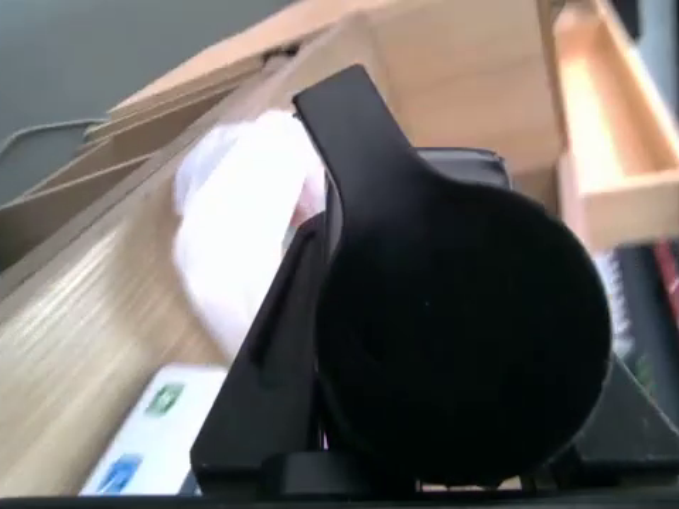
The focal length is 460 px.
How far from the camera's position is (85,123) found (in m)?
1.087

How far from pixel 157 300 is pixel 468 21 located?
61.0 centimetres

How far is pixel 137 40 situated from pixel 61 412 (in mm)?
1262

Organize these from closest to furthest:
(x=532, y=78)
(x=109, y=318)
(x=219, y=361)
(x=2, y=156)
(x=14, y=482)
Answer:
(x=14, y=482), (x=109, y=318), (x=219, y=361), (x=532, y=78), (x=2, y=156)

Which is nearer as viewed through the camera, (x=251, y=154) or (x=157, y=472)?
(x=157, y=472)

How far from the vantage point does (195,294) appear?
1.004ft

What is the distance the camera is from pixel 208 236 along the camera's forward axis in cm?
30.4

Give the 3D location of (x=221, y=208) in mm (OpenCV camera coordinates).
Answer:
(-77, -31, 309)

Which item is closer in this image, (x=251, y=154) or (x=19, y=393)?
(x=19, y=393)

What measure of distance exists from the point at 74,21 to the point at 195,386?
3.759ft

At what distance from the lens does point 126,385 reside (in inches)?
11.12

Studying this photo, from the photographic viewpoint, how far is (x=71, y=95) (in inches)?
41.94

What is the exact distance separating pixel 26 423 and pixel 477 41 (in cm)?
70.9

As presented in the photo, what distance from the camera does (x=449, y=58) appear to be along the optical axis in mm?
710

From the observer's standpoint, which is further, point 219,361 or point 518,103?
point 518,103

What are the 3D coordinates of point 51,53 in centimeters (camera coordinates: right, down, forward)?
(-62.7, -44.1, 102.9)

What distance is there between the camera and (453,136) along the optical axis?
30.69 inches

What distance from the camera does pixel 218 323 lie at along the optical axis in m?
0.302

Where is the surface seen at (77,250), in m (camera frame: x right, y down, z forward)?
(-0.153, -0.002, 0.277)

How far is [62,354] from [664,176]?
2.819 feet

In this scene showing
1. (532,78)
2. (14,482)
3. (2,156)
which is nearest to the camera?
(14,482)

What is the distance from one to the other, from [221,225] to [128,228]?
0.193ft

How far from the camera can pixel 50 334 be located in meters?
0.250
